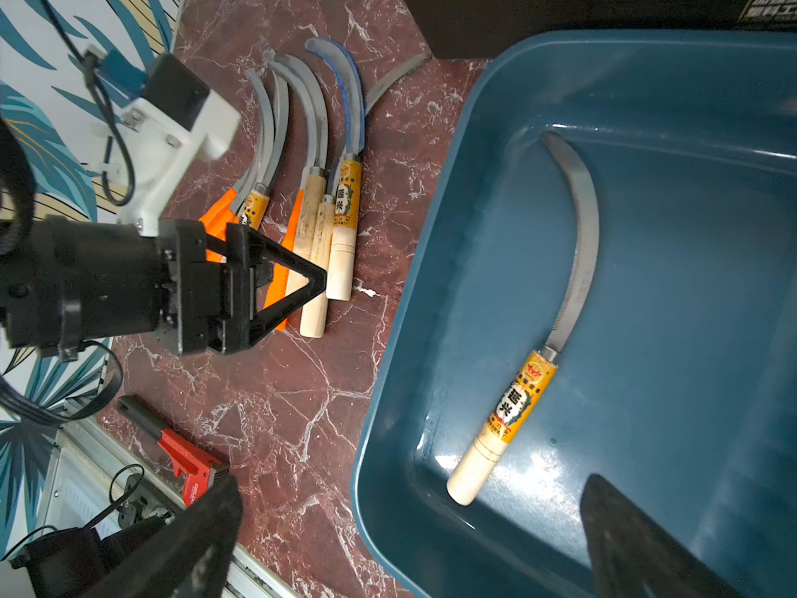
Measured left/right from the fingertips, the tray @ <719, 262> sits 21 centimetres to the right.
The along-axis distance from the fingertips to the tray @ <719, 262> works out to 15 centimetres.
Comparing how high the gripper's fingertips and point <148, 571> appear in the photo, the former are higher.
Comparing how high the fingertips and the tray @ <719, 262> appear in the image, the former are lower.
